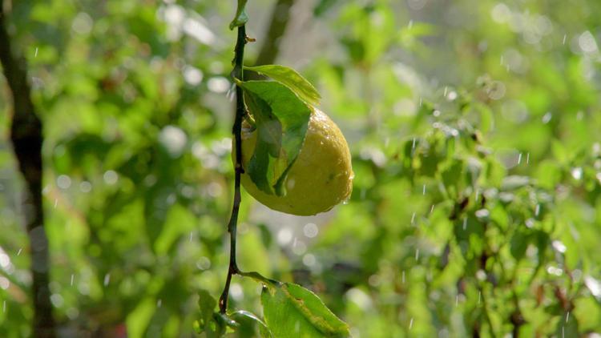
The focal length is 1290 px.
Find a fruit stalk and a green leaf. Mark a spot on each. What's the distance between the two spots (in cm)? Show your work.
Fruit stalk: at (238, 159), depth: about 78.2 cm
Green leaf: at (275, 132), depth: about 74.0 cm
Offset in the image plane: about 2.8 cm
Depth offset = 78.2 - 74.0 = 4.2 cm
Total distance = sqrt(offset in the image plane^2 + depth offset^2) = sqrt(2.8^2 + 4.2^2) = 5.0 cm
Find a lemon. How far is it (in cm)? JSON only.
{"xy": [308, 170], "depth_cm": 81.0}
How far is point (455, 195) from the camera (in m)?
1.045
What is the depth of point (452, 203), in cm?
105.7
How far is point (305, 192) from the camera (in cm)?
81.2
